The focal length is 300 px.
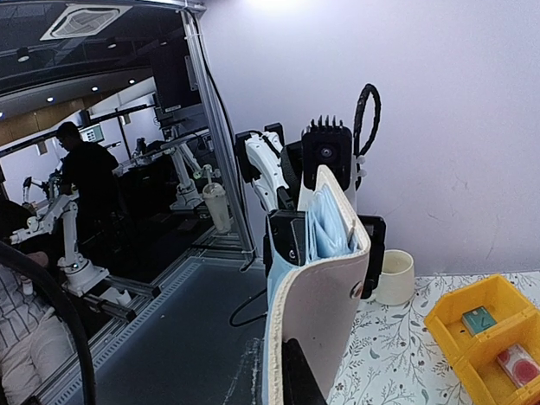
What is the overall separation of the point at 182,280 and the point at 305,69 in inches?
26.66

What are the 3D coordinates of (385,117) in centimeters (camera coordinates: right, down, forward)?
(24.8, -18.3, 58.4)

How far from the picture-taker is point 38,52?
10.054ft

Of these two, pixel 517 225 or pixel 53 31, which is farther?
pixel 53 31

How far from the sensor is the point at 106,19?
2.920 meters

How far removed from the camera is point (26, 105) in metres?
3.061

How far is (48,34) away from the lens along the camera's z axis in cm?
255.6

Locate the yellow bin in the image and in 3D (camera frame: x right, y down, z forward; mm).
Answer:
(434, 324), at (298, 222, 445)

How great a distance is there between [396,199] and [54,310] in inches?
44.55

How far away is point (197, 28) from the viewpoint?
25.50 inches

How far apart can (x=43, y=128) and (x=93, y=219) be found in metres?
1.858

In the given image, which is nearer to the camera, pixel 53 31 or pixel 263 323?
pixel 263 323

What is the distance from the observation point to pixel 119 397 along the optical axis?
1.502ft

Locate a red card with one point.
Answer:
(519,364)

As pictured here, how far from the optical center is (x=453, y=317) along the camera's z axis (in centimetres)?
46.4

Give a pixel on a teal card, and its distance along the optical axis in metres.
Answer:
(478, 320), 0.432 metres

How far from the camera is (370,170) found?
0.647 metres

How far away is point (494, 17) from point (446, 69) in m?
0.167

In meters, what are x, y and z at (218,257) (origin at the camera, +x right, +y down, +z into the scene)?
(-0.167, 0.178, 0.936)

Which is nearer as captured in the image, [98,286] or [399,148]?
[399,148]
